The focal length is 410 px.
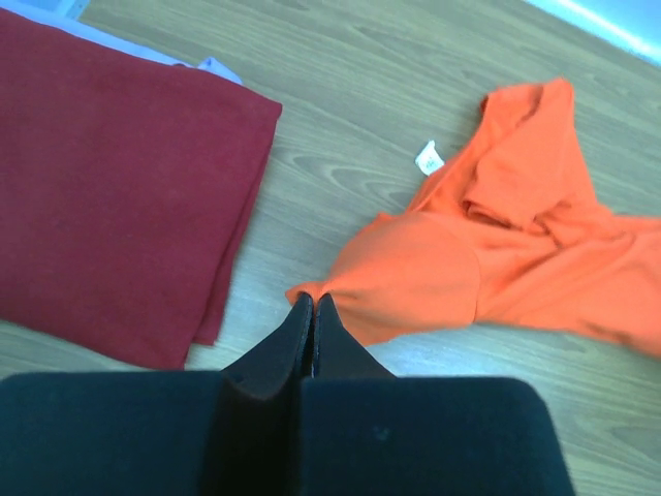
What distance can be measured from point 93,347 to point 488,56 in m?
0.466

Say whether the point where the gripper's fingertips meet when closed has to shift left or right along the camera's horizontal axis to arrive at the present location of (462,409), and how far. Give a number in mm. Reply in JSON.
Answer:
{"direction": "right", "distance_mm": 17}

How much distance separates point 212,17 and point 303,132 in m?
0.144

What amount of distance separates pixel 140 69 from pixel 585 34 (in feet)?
1.659

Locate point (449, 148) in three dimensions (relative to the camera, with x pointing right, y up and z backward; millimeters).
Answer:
(116, 104, -402)

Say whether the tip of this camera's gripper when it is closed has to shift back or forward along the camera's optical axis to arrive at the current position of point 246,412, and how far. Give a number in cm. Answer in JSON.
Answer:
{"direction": "back", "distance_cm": 10.5}

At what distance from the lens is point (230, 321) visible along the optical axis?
31.6 cm

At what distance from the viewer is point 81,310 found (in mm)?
250

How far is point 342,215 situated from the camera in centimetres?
35.8

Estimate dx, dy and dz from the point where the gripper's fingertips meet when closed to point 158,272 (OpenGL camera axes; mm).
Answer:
(-110, 6, -120)

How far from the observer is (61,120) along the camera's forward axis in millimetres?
275

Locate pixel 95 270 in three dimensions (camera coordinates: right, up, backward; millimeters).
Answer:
(-151, -11, -256)

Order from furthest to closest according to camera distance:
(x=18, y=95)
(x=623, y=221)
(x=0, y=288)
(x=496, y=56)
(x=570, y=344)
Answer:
1. (x=496, y=56)
2. (x=623, y=221)
3. (x=570, y=344)
4. (x=18, y=95)
5. (x=0, y=288)

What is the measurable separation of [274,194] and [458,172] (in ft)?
0.568

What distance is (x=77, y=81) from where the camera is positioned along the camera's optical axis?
283 mm

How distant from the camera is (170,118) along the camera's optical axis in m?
0.293

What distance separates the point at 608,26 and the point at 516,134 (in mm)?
264

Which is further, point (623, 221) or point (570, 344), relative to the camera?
point (623, 221)

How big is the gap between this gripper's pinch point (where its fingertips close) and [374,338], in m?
0.154

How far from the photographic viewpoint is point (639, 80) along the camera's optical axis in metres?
0.488

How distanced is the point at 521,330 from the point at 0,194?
1.361 ft

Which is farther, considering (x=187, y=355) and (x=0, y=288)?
(x=187, y=355)

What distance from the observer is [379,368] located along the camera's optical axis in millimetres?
81

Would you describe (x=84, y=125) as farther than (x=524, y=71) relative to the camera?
No

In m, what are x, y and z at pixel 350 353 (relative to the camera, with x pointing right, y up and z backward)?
(0.004, -0.022, -0.089)

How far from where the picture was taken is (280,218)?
13.59 inches

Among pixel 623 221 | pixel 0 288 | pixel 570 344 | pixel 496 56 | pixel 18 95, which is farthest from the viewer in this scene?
pixel 496 56
